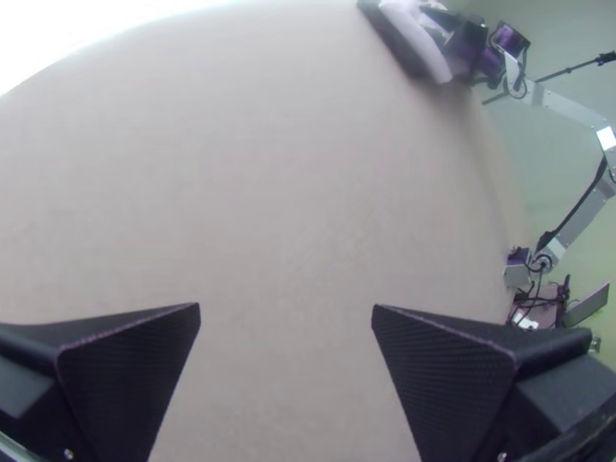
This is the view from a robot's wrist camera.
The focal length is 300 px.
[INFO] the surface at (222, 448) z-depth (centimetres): 20.9
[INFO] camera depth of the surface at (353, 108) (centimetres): 35.3
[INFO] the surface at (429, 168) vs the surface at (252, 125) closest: surface at (252, 125)
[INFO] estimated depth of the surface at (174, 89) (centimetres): 23.4
